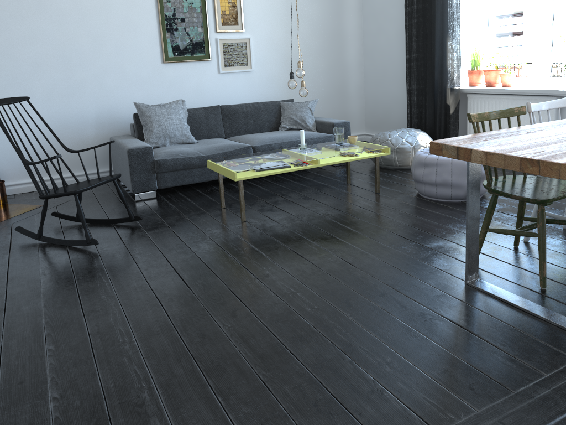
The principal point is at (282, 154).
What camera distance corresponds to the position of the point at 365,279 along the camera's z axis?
2544mm

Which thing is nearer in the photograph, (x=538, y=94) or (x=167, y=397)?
(x=167, y=397)

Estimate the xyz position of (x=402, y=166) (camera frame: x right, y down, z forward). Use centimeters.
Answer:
(122, 12, 495)

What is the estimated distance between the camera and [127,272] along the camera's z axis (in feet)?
9.23

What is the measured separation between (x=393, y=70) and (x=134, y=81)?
10.3 feet

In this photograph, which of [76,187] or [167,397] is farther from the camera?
[76,187]

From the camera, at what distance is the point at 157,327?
219 centimetres

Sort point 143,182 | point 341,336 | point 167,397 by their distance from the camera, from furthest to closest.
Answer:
point 143,182 > point 341,336 > point 167,397

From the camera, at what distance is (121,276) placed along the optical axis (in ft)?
9.07

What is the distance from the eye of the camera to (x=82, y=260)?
3.04 meters

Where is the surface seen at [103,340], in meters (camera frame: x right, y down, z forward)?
(-0.78, 0.80, 2.11)

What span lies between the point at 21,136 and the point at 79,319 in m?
3.19

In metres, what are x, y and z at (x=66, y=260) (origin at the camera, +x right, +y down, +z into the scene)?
(-1.36, 0.66, 3.05)

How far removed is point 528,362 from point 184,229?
2.37m

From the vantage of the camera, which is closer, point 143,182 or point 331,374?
point 331,374

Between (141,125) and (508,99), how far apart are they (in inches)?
145

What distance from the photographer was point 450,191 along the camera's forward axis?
3764 mm

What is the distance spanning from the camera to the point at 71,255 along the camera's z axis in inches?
123

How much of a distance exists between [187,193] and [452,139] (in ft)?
9.07

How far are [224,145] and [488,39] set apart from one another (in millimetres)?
3162

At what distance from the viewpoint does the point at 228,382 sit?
1783mm

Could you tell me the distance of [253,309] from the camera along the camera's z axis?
2.30m

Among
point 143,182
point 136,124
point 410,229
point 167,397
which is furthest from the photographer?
point 136,124
